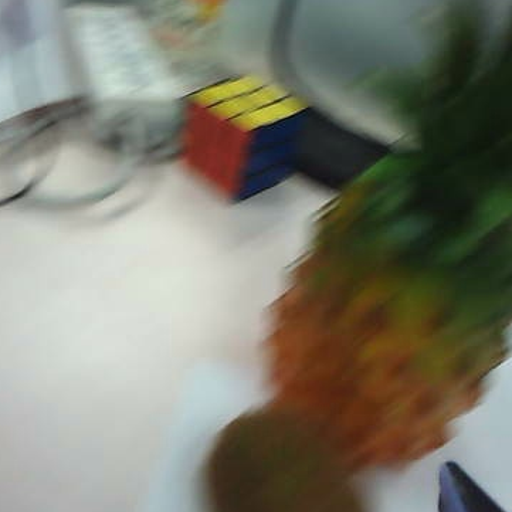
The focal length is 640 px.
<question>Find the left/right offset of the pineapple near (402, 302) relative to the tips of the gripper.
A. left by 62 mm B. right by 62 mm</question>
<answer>B. right by 62 mm</answer>
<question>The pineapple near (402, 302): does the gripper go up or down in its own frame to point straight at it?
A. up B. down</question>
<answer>B. down</answer>
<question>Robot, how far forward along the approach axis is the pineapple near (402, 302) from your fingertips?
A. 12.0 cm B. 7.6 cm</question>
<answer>A. 12.0 cm</answer>
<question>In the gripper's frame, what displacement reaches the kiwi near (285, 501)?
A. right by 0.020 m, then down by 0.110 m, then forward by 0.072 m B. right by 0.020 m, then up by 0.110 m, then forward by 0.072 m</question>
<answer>A. right by 0.020 m, then down by 0.110 m, then forward by 0.072 m</answer>
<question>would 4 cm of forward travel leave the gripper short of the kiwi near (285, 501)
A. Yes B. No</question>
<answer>A. Yes</answer>
